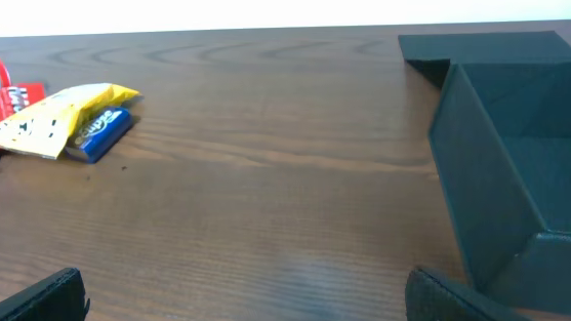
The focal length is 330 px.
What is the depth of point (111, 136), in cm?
37.5
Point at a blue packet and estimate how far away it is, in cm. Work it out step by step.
Position in the image: (99, 132)
Opposite edges: (74, 158), (125, 108)
Span in pixels = √((125 - 74)² + (158 - 108)²) = 71 px
Physical span ≈ 8.2 cm
Depth = focal length · physical span / span in pixels = 330 · 8.2 / 71 = 38.1 cm
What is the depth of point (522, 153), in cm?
30.3
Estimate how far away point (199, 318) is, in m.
0.229
